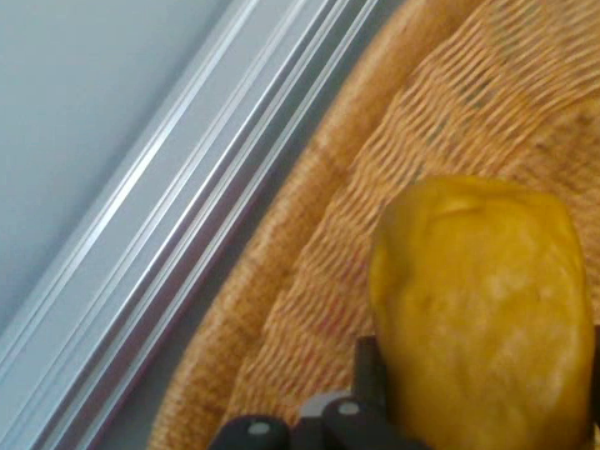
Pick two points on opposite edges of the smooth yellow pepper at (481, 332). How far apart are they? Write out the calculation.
True size ≈ 4.6 cm
Edge pixels: (378, 334), (593, 330)
Size in the image = sqrt((593 - 378)^2 + (334 - 330)^2) = 215 px
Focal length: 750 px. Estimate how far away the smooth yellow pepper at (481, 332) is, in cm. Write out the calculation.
Depth = focal length * true size / size in the image = 750 * 4.6 / 215 = 16.0 cm
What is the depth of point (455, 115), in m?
0.297
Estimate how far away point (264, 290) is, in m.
0.264
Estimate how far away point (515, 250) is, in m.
0.163
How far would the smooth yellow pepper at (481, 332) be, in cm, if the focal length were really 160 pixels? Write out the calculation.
Depth = focal length * true size / size in the image = 160 * 4.6 / 215 = 3.4 cm
